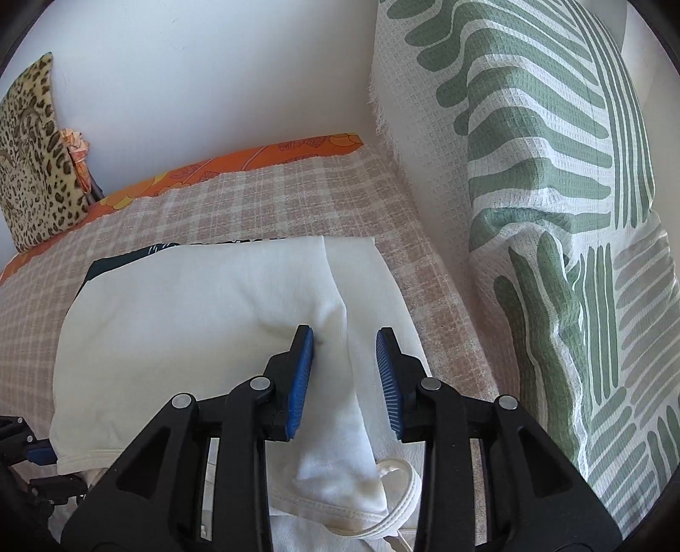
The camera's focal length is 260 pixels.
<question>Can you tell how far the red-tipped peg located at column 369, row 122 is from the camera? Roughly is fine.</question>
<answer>I don't see any red-tipped peg in this image.</answer>
<question>depth of pixel column 301, row 51
Roughly is fine.</question>
<answer>29 centimeters</answer>
<question>i need the depth for pixel column 205, row 225
Roughly is fine.</question>
<answer>25 centimeters</answer>
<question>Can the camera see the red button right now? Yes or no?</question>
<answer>no</answer>
